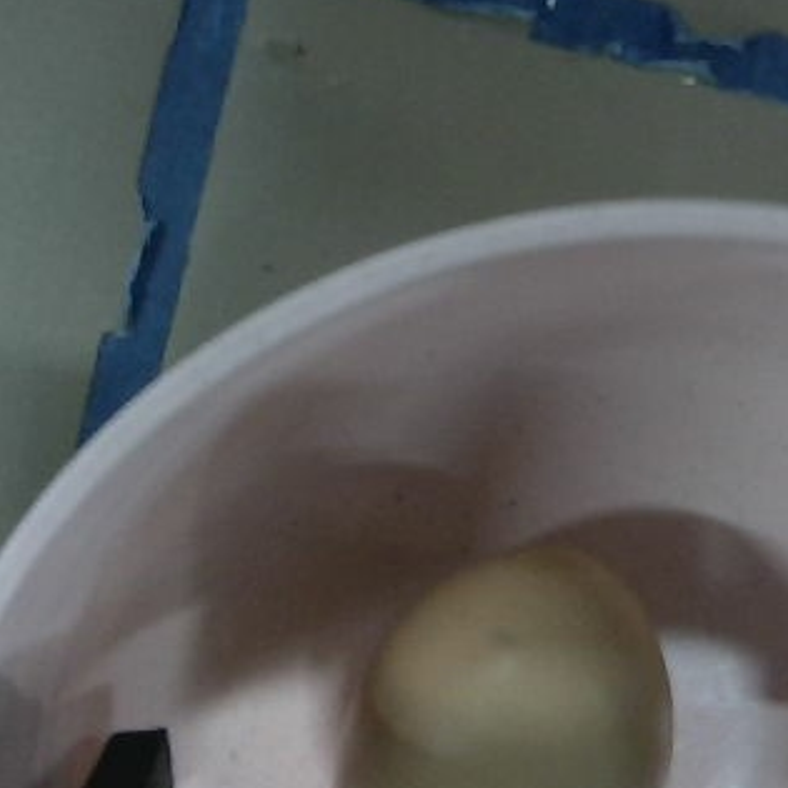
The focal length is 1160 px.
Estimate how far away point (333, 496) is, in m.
0.161
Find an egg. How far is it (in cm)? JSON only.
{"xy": [506, 756], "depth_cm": 13.9}
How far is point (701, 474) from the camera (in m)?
0.159
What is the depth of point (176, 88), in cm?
17.0
